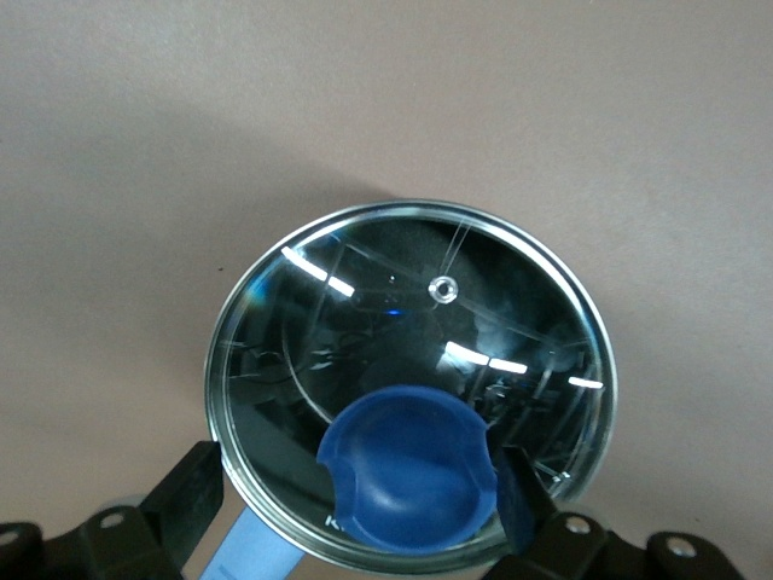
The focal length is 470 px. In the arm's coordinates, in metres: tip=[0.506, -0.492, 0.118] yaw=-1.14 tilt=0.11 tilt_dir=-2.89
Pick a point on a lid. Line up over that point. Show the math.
Lid: at (433, 295)
Going straight down, the gripper lands at: (360, 472)
Offset right in the image ≈ 0.030 m
Offset up in the image ≈ 0.044 m
Image right, in the arm's axes = (cos(yaw), sin(yaw)) = (cos(-1.14), sin(-1.14)) = (0.418, -0.909)
Image up, in the arm's axes = (-sin(yaw), cos(yaw)) = (0.909, 0.418)
Move = offset right × image right + offset up × image up = 0.030 × (0.418, -0.909) + 0.044 × (0.909, 0.418) = (0.053, -0.009) m
New position = tip + move = (0.506, -0.492) + (0.053, -0.009) = (0.559, -0.501) m
Length of the move = √(0.053² + (-0.009)²) = 0.054 m
Already lined up (within 0.02 m)? 0.054 ≥ 0.02, so no
